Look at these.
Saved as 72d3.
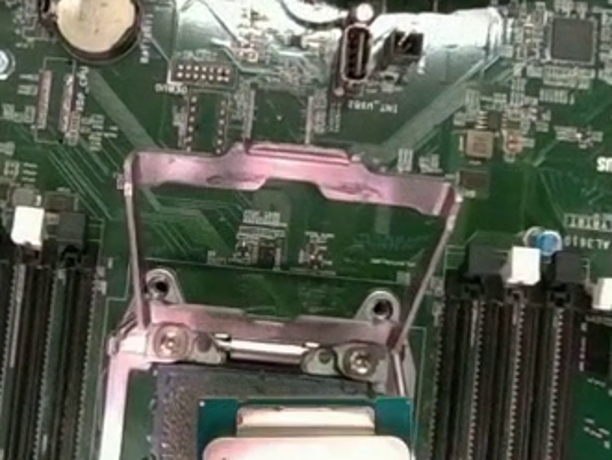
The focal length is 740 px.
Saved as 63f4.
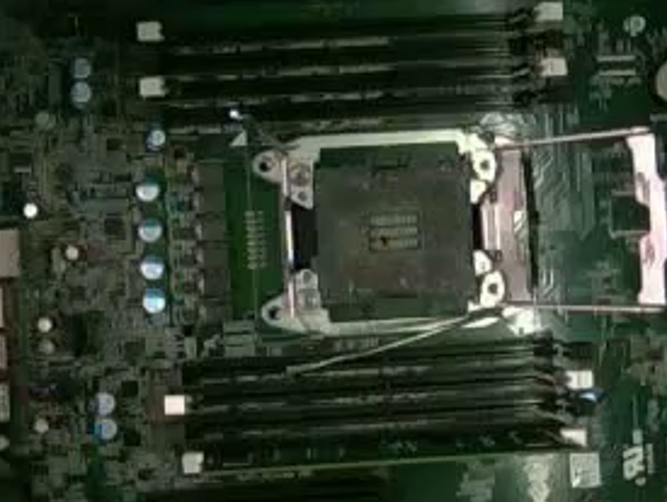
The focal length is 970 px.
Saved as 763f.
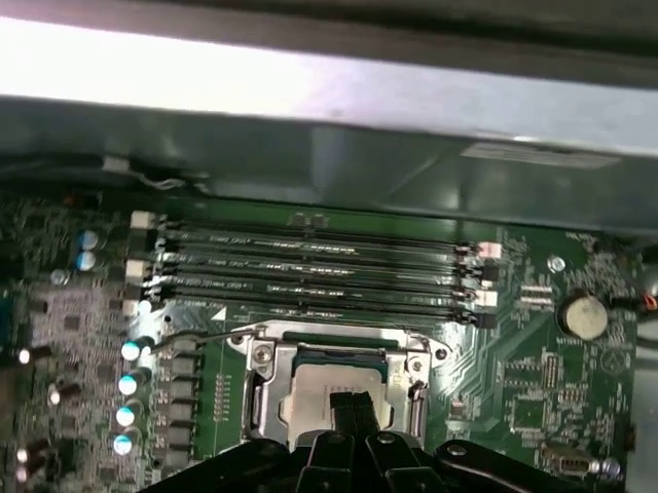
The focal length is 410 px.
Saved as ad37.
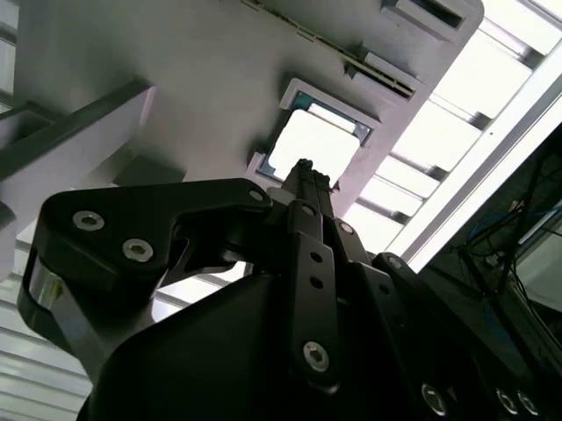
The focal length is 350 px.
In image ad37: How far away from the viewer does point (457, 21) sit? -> 157 millimetres
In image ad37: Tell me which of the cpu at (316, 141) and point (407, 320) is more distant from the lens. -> the cpu at (316, 141)
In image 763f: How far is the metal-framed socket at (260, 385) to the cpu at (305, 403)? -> 22 millimetres
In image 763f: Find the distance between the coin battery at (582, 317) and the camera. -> 187 millimetres
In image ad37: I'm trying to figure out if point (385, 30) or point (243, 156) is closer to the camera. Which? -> point (385, 30)
